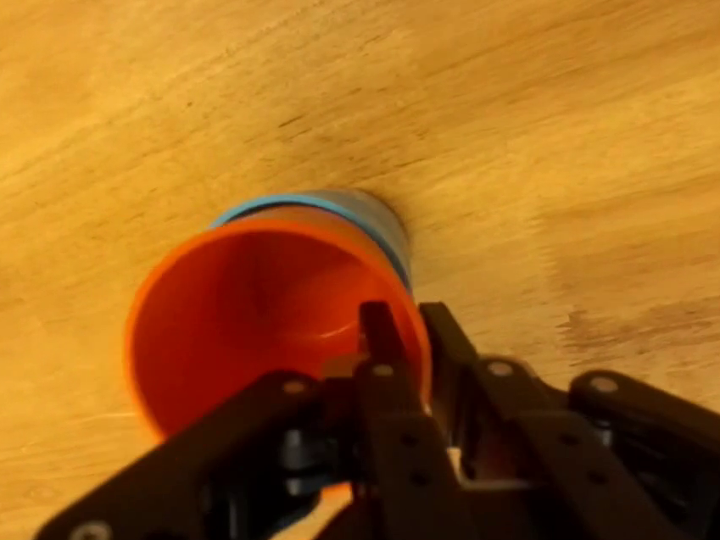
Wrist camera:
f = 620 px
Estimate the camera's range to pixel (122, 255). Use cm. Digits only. 31.0
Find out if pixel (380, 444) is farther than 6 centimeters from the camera Yes
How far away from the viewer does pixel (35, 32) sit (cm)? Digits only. 27.8
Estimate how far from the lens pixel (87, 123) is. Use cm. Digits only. 28.8
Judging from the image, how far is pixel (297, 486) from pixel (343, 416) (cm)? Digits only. 1.6
